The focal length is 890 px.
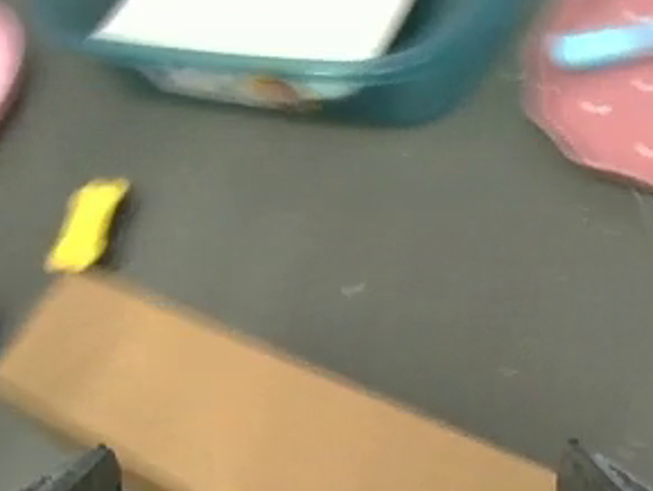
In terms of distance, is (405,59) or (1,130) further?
(1,130)

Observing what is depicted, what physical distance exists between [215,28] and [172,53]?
6.9 cm

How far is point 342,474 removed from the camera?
0.936ft

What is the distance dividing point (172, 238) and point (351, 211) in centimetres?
12.8

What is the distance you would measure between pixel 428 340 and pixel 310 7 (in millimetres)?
268

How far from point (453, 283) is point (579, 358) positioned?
0.090m

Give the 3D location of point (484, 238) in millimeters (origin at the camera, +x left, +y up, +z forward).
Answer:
(-96, 3, 537)

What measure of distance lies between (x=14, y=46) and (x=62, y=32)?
135 mm

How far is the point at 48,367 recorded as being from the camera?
1.145 ft

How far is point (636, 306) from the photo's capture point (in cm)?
48.1

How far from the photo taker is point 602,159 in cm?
52.4

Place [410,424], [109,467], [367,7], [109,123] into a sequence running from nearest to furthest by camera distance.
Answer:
[109,467] → [410,424] → [367,7] → [109,123]

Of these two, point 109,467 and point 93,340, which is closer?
point 109,467

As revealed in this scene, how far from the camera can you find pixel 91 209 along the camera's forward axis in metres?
0.628

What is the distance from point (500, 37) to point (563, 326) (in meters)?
0.225

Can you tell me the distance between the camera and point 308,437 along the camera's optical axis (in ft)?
0.972

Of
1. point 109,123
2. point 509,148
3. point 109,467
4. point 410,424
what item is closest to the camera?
point 109,467

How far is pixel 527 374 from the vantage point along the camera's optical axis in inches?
18.85

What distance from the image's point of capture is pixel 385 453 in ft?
0.932

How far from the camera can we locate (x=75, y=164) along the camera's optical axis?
2.261ft

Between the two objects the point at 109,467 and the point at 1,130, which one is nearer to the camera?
the point at 109,467

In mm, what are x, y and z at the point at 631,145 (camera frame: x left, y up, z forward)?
(-182, 59, 531)

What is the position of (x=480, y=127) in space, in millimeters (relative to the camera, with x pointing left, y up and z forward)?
(-101, 75, 586)
